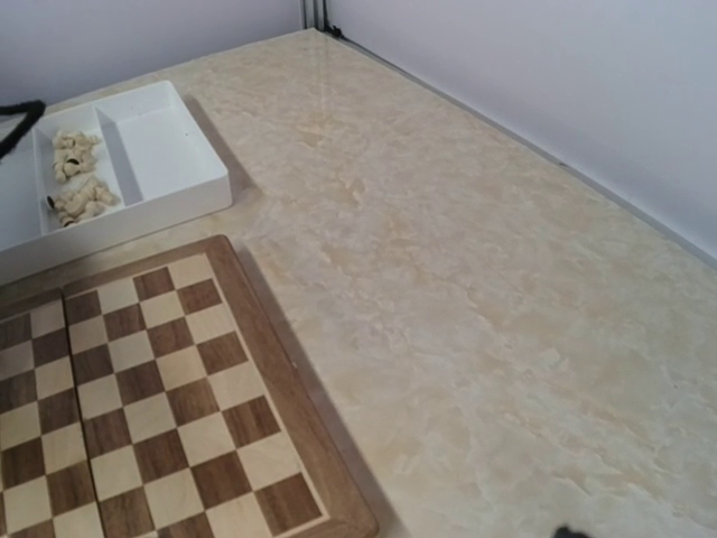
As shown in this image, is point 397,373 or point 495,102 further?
point 495,102

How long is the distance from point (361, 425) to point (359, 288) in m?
0.13

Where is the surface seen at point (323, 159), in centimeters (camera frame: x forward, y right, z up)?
(61.3, -3.2, 11.9)

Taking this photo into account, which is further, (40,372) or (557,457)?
(40,372)

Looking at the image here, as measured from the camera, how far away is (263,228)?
0.53 metres

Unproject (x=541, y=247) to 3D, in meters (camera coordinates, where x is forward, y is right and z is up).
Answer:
(0.498, 0.169, 0.020)

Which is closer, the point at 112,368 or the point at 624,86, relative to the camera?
the point at 112,368

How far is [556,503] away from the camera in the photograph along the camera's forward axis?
0.32 m

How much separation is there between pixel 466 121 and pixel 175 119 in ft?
1.19

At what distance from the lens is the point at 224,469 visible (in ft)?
1.06

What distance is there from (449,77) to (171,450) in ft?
1.98

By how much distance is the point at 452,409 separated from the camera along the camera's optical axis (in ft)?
1.24

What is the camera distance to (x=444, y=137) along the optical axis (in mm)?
644

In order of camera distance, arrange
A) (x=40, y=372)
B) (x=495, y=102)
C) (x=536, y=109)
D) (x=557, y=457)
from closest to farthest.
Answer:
(x=557, y=457) → (x=40, y=372) → (x=536, y=109) → (x=495, y=102)

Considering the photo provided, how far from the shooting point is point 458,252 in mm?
495

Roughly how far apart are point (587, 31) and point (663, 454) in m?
0.41

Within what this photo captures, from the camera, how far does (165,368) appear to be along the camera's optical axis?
1.244 feet

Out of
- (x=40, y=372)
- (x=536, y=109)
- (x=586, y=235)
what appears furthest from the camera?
(x=536, y=109)

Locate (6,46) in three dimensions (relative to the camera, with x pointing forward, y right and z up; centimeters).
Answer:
(70.9, -49.4, 31.7)

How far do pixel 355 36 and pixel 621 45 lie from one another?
50.6 centimetres

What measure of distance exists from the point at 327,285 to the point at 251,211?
0.13m

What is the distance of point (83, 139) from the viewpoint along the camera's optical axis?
2.146 ft

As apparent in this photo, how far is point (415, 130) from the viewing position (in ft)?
2.15
